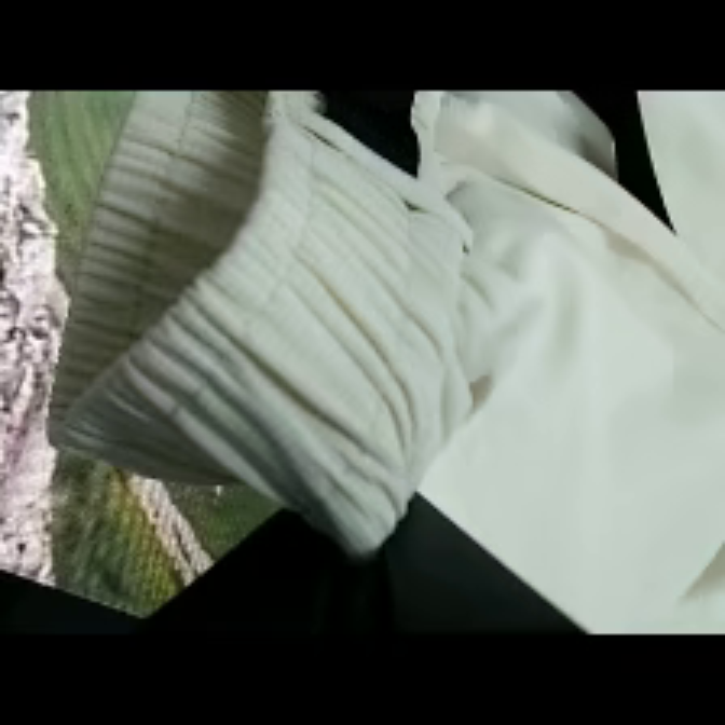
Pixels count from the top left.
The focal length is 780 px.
<question>how far away is pixel <63, 224> from pixel <72, 111>
In centimetres, please.</question>
<answer>3.5</answer>
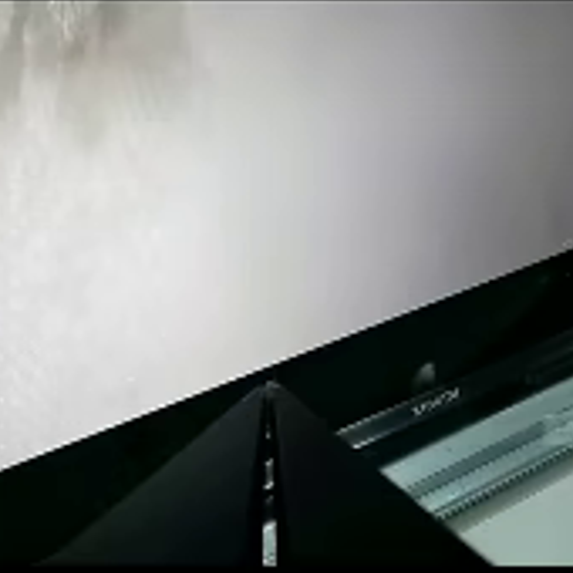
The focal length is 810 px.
<question>how far away is pixel <278, 203> from pixel <530, 224>
In centimetres, please.</question>
<answer>14.4</answer>
